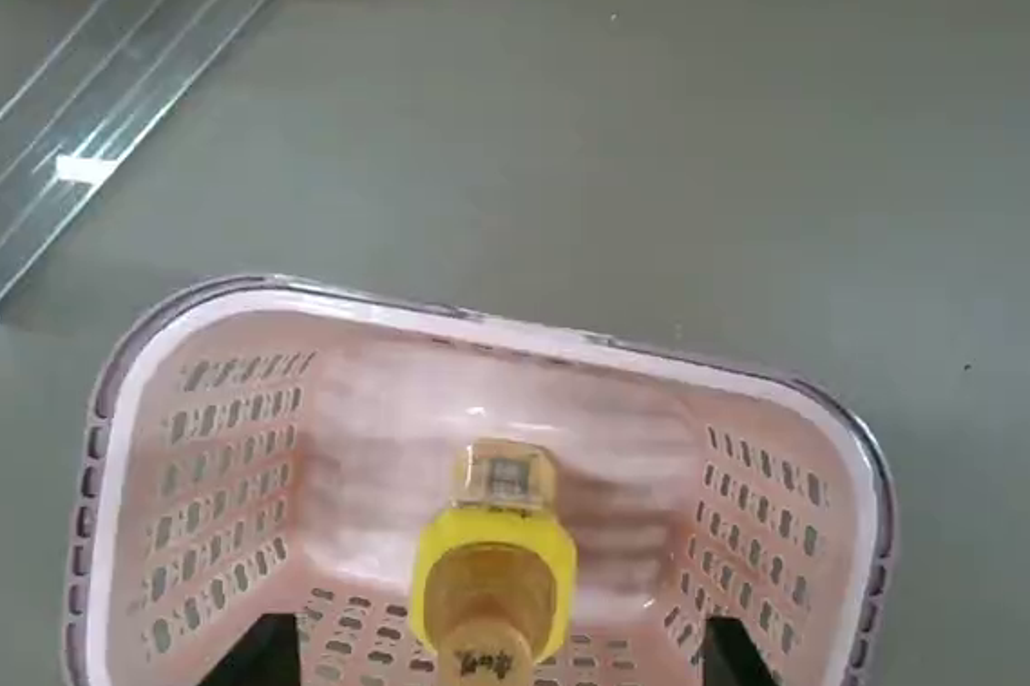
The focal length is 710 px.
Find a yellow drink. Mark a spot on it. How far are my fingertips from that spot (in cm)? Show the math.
Where the fingertips would meet: at (505, 627), depth ≈ 15.6 cm
Yellow drink: at (495, 580), depth ≈ 23.7 cm
Forward = object depth − fingertip depth = 23.7 − 15.6 = 8.1 cm
Right of the fingertips ≈ -0.8 cm
Down from the fingertips ≈ 1.0 cm
Straight-line distance = √(forward² + right² + down²) = √(8.1² + (-0.8)² + 1.0²) = 8.2 cm
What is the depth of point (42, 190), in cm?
39.9
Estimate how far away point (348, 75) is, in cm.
40.2
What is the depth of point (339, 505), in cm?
42.5
